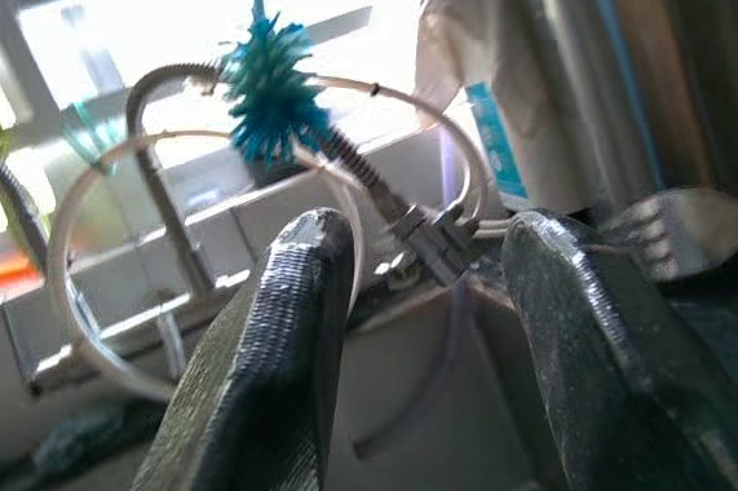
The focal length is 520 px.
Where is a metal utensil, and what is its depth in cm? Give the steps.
Position in the image: (680, 233)
Edge pixels: (694, 187), (721, 263)
Size in the image = √((721 − 694)² + (263 − 187)²) = 81 px
True size ≈ 4.6 cm
Distance from the camera = focal length × true size / size in the image = 520 × 4.6 / 81 = 29.5 cm
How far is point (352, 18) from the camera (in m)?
0.523
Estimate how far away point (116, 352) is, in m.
0.396
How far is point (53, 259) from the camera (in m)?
0.389
